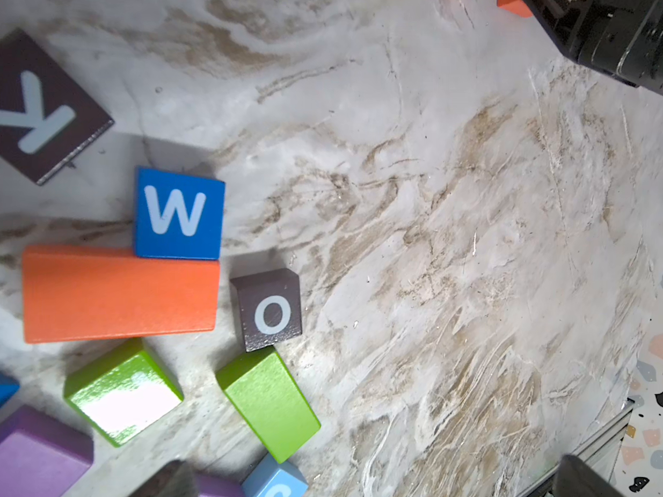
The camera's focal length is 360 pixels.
For this image, determine the depth of the surface at x=420, y=191. In millimetres, please. Digits only.
=> 220
how far away is the surface at x=162, y=232 from the camera in this shot
In millimetres, please. Digits only.
=> 143
How far are the surface at x=45, y=18 and the surface at x=88, y=348 from each other in millimetres? Digits only.
=> 107
